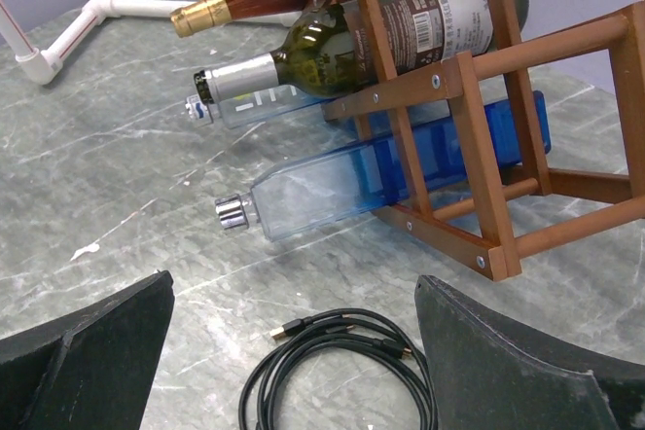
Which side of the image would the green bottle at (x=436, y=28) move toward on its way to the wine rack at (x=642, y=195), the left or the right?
right
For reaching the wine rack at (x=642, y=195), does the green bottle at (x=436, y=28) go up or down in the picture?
down
